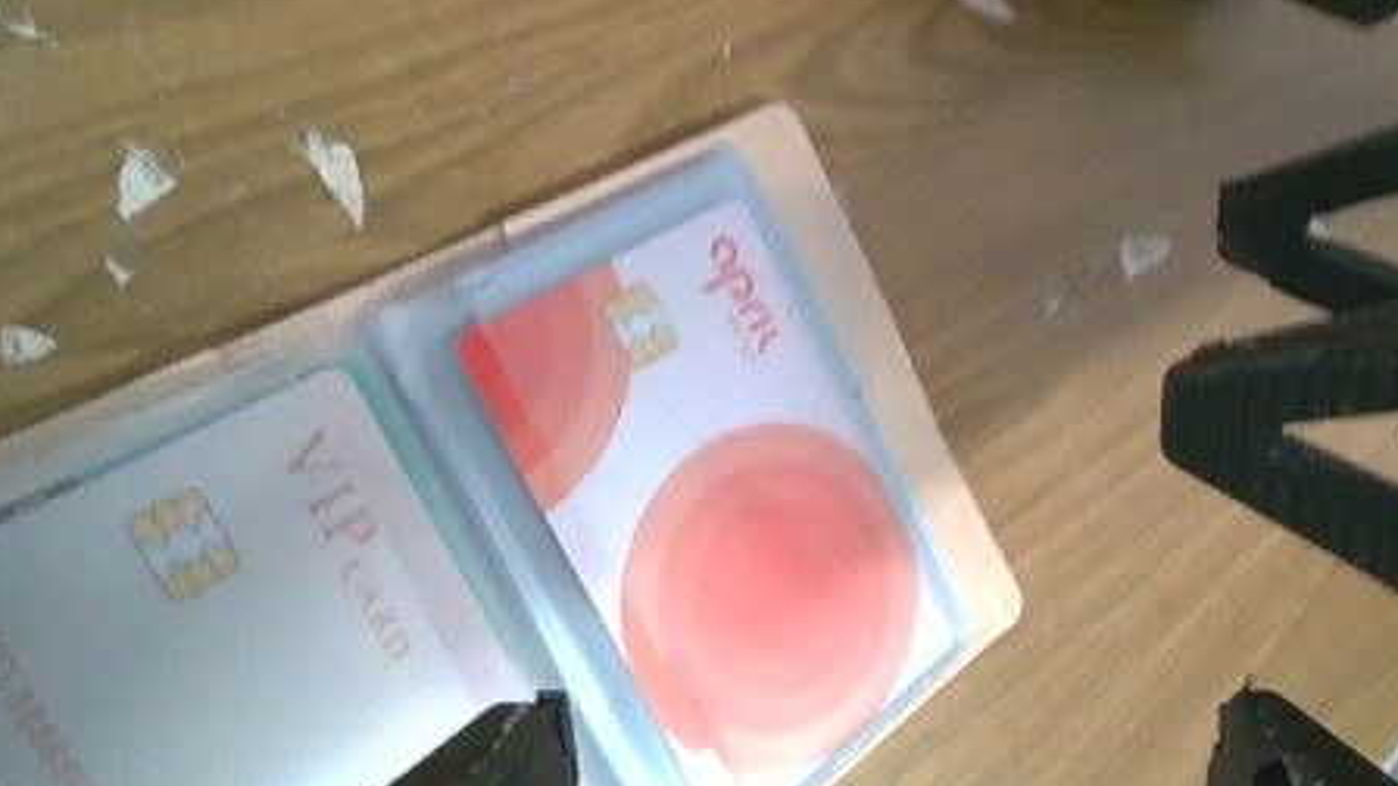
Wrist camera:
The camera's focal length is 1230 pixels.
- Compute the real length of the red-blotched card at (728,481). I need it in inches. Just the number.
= 3.4
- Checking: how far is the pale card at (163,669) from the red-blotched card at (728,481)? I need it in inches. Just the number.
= 3.1
